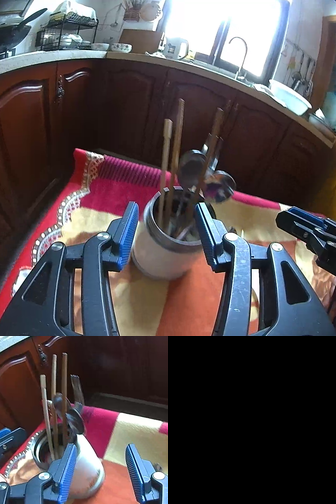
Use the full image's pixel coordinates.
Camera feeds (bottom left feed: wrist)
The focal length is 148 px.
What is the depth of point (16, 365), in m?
0.68
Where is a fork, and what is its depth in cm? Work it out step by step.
Pixel: (77, 389)
Endpoints: (75, 375), (81, 414)
Span in the image = sqrt((81 - 75)**2 + (414 - 375)**2) = 39 px
Real span ~ 5.9 cm
Distance from the camera = focal length * real span / span in the image = 148 * 5.9 / 39 = 22.4 cm
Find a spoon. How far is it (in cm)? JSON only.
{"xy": [73, 418], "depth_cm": 19.8}
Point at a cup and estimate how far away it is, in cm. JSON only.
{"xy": [83, 470], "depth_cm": 21.2}
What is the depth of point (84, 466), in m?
0.21
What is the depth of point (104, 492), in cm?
25.3
